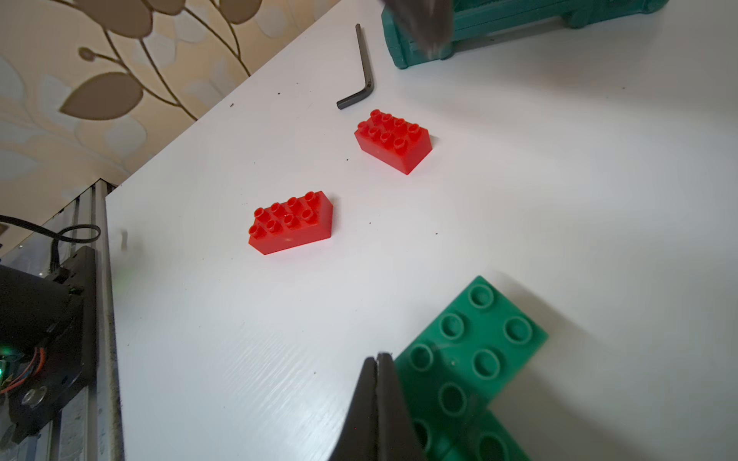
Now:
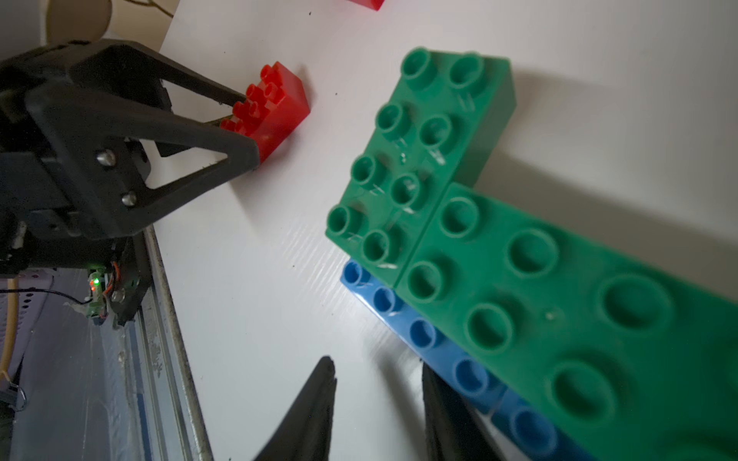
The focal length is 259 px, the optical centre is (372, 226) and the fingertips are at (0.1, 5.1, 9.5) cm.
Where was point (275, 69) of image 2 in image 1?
[318, 196]
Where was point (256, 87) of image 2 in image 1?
[297, 200]
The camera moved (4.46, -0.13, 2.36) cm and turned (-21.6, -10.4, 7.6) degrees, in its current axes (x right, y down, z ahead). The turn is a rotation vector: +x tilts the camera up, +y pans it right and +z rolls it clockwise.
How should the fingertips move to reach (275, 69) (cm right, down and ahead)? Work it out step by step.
Match in image 1: (318, 196)
Lens distortion: small
Without the rotation = (318, 196) rotated by (21.6, 10.4, -7.6) degrees = (352, 95)
Parallax in x = 352 − 275 = 77 px
Pixels from centre = 352 − 372 = -20 px
Depth = (focal length × move right − pixels from centre × move ahead) ÷ parallax = (259 × 4.46 − (-20) × 2.36) ÷ 77 = (1155.14 − (-47.2)) ÷ 77 = 1202.34 ÷ 77 = 15.6 cm
Right of the camera ≈ -5.9 cm
Down from the camera ≈ -8.8 cm
Offset = (right, down, depth) − fingertips = (-5.9, -8.8, 15.6) − (0.1, 5.1, 9.5) = (-6.0, -13.9, 6.1) cm
Is that point where the fingertips would close? no
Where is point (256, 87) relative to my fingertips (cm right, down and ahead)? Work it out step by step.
Match in image 1: (297, 200)
Lens distortion: small
Without the rotation = (297, 200) rotated by (21.6, 10.4, -7.6) degrees = (331, 104)
Parallax in x = 331 − 256 = 75 px
Pixels from centre = 331 − 372 = -41 px
Depth = (focal length × move right − pixels from centre × move ahead) ÷ parallax = (259 × 4.46 − (-41) × 2.36) ÷ 75 = (1155.14 − (-96.76)) ÷ 75 = 1251.9 ÷ 75 = 16.7 cm
Right of the camera ≈ -7.6 cm
Down from the camera ≈ -8.4 cm
Offset = (right, down, depth) − fingertips = (-7.6, -8.4, 16.7) − (0.1, 5.1, 9.5) = (-7.7, -13.5, 7.2) cm
Is that point where the fingertips would close? no
